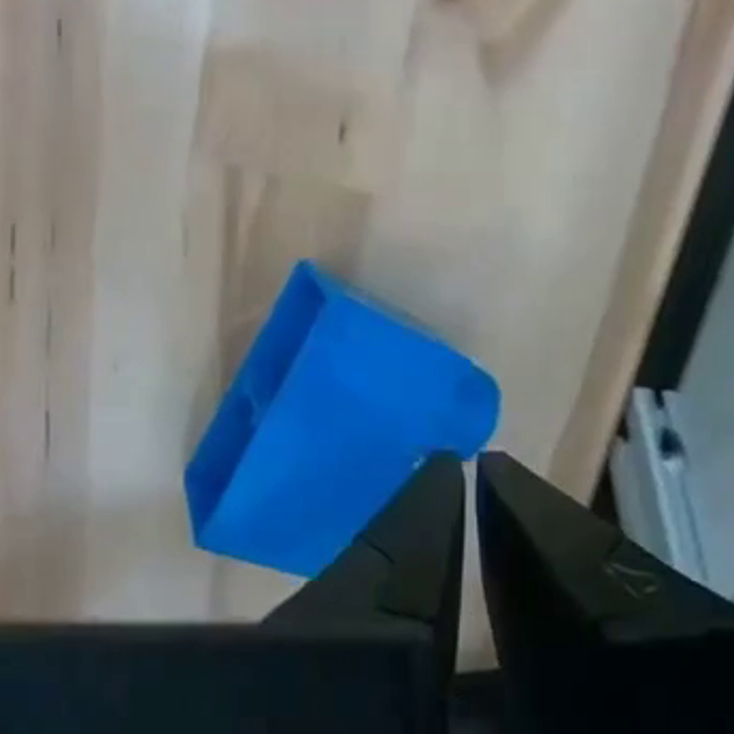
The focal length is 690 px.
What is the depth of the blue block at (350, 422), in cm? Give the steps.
Physical span ≈ 6.2 cm
Opposite edges: (268, 565), (409, 322)
Span in pixels = √((409 − 268)² + (565 − 322)²) = 281 px
Depth = focal length × physical span ÷ span in pixels = 690 × 6.2 ÷ 281 = 15.2 cm
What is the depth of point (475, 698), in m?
0.232
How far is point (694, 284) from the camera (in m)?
0.211
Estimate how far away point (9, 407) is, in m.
0.153
